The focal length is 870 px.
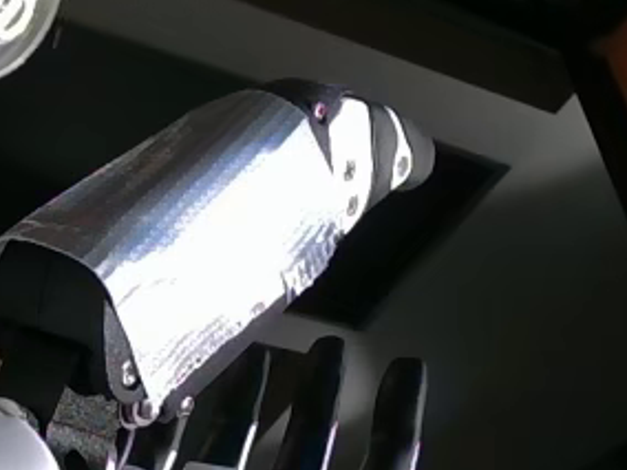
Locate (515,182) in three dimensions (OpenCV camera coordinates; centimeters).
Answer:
(64.3, -16.8, 284.6)

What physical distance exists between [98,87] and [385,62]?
2.766 feet

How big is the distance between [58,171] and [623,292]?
2.085 meters

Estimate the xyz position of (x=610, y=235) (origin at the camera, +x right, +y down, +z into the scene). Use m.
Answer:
(1.015, 0.002, 3.058)

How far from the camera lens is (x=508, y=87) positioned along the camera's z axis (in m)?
2.608

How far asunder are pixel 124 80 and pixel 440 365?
185.1 cm

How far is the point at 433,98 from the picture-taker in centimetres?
259.3

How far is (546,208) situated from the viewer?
2.952m

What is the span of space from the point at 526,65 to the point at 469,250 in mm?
723

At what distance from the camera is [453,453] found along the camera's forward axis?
4184 mm

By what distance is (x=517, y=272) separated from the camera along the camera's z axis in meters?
3.215

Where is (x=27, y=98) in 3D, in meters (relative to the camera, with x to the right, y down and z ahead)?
(-0.862, -0.413, 2.581)

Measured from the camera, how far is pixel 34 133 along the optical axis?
2690mm

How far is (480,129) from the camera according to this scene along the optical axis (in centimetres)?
268.3

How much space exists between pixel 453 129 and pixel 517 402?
1.651 meters

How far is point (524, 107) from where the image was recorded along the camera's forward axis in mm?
2610

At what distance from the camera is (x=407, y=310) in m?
3.374

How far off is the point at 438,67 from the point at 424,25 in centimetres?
14.1
